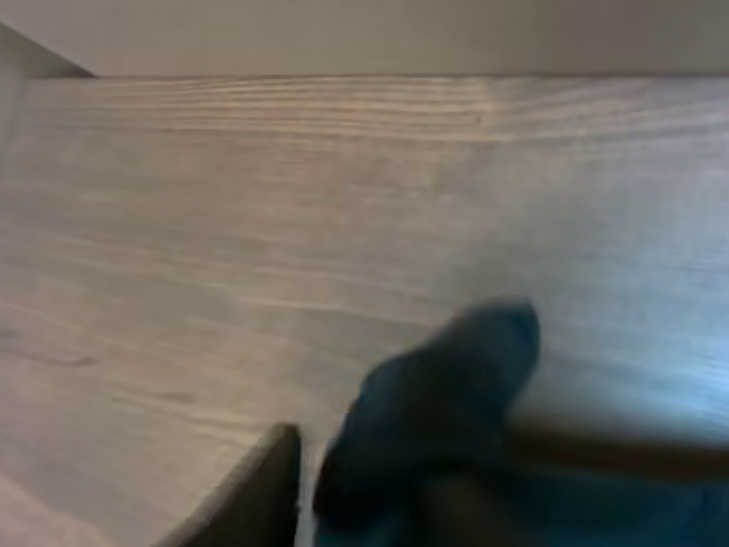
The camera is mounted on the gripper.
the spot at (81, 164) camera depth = 464 mm
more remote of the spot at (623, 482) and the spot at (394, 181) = the spot at (394, 181)
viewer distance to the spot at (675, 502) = 235 mm
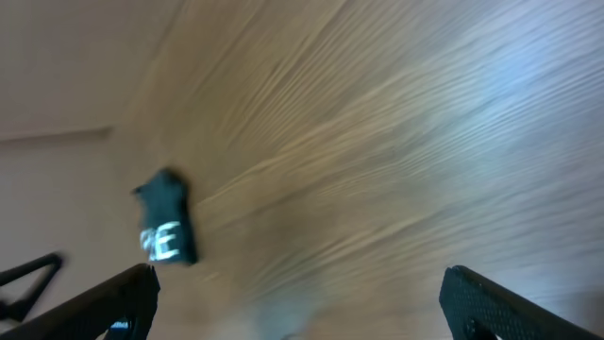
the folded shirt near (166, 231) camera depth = 752 mm
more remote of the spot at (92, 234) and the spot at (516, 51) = the spot at (92, 234)
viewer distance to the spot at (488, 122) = 305 mm
